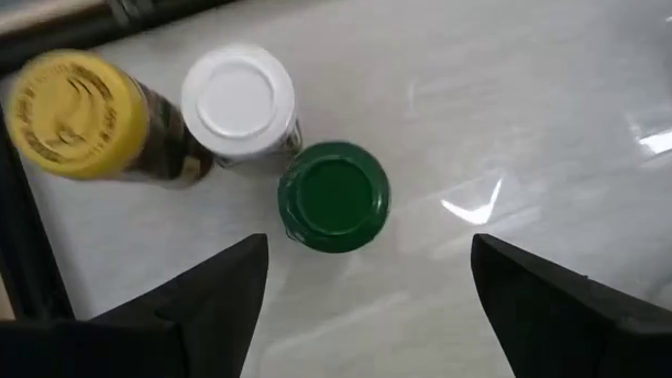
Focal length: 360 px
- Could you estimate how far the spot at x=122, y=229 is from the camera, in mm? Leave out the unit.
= 241
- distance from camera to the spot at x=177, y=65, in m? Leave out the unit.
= 0.248
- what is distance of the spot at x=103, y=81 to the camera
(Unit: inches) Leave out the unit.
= 5.3
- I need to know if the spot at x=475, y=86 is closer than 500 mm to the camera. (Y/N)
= Y.
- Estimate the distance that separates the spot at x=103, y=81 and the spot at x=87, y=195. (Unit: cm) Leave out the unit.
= 14.1
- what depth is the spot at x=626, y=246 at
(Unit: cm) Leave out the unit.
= 25.0
